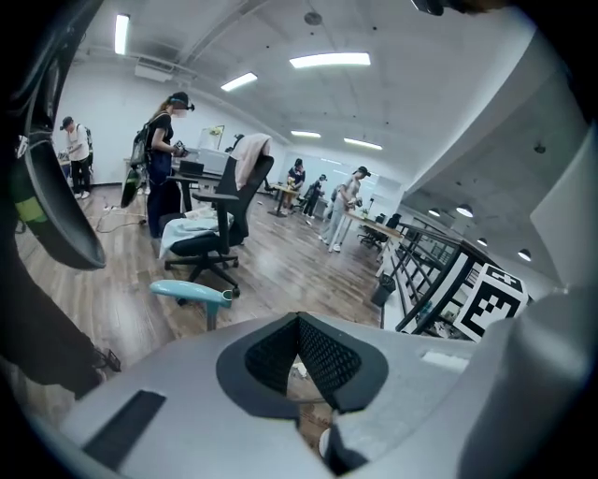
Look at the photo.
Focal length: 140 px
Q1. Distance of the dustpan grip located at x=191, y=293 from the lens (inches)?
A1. It's 6.6 inches away.

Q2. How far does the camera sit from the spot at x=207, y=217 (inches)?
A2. I'd say 31.8 inches.

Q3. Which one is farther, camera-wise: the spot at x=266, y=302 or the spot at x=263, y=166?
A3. That would be the spot at x=266, y=302.

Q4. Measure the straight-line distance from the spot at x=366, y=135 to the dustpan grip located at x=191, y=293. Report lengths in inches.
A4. The distance is about 241.2 inches.

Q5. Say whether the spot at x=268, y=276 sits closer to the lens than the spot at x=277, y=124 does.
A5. Yes.

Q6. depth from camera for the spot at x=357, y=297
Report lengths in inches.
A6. I'd say 58.5 inches.

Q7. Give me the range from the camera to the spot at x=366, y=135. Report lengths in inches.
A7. 161.0 inches.

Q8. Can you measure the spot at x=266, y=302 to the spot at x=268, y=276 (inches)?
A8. roughly 13.1 inches

